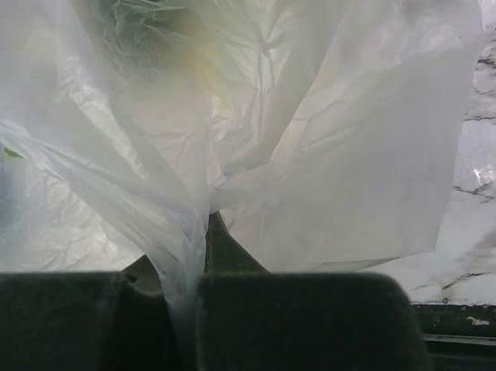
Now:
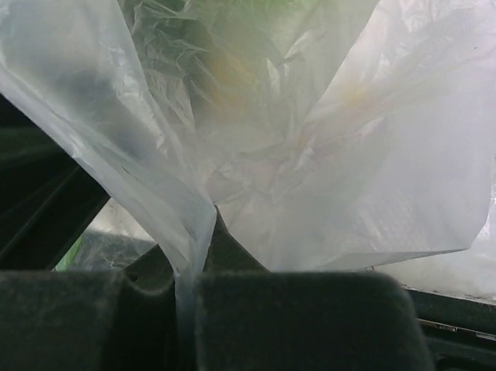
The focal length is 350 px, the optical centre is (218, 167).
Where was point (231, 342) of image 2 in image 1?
on the gripper
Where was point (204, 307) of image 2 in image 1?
on the gripper
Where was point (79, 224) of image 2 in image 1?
moved
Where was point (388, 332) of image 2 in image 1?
on the gripper
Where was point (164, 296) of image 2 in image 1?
on the gripper
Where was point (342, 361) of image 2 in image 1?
on the gripper
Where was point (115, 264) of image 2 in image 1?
hidden
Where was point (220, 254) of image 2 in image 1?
on the gripper
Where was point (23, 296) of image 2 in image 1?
on the gripper
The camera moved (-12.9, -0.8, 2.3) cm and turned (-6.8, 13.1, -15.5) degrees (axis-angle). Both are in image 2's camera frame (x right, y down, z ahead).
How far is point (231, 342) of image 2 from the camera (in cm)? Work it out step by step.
In image 1: it moves with the camera, so can't triangulate
Depth by eye ≈ 3.0 cm
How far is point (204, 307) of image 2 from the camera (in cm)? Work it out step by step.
In image 1: it moves with the camera, so can't triangulate
Depth by eye ≈ 3.2 cm
